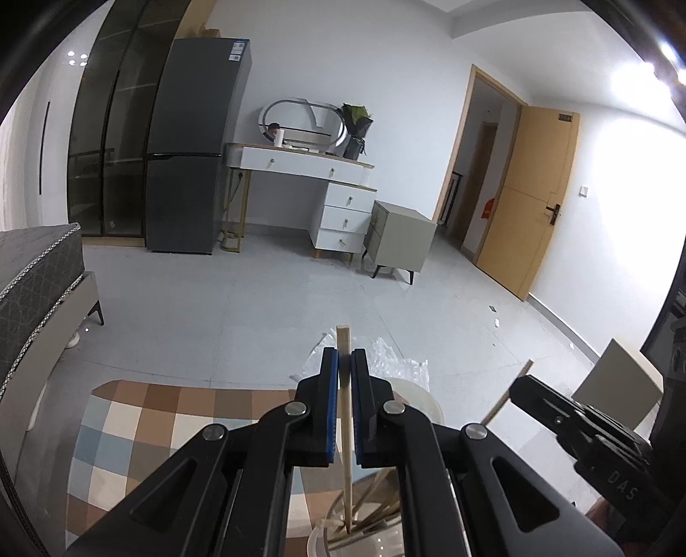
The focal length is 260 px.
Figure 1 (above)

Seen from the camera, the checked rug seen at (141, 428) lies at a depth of 0.27 metres.
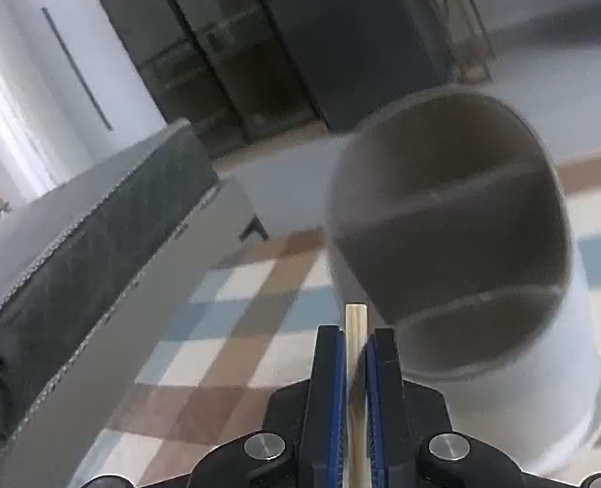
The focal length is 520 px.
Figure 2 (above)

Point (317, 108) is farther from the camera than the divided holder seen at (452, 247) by 1.77 metres.
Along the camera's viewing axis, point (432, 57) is 1.78 metres out.
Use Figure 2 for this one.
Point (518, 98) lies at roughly 1.54 metres from the camera.
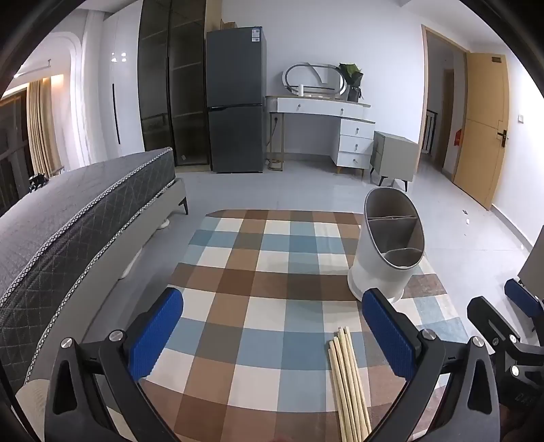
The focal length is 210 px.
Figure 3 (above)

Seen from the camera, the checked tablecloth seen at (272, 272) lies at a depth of 0.41 metres.
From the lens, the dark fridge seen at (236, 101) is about 1.52 metres away.
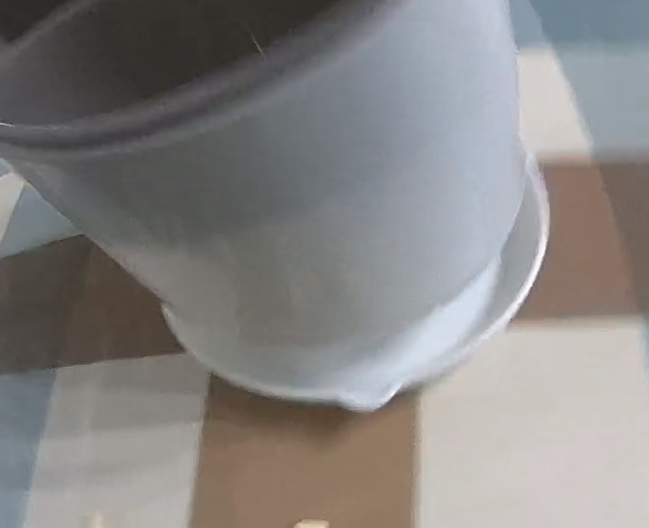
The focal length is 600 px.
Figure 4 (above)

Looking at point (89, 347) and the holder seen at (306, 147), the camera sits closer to the holder seen at (306, 147).
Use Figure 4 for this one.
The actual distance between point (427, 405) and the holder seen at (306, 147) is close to 0.09 metres.
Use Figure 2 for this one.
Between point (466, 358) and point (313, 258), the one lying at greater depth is point (313, 258).
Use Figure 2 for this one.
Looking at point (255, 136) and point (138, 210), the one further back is point (255, 136).
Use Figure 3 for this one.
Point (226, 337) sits 0.29 metres from the camera.
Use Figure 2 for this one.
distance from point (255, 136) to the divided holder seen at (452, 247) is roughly 2.16 metres
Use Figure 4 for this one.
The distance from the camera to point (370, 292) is 0.13 metres.
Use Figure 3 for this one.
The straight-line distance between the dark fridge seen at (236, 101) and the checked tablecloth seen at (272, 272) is 1.65 metres.
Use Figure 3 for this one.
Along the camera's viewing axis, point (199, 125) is 1.74 metres out.
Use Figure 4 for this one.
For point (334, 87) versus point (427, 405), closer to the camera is point (334, 87).
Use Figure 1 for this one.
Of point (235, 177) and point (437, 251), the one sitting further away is point (437, 251).
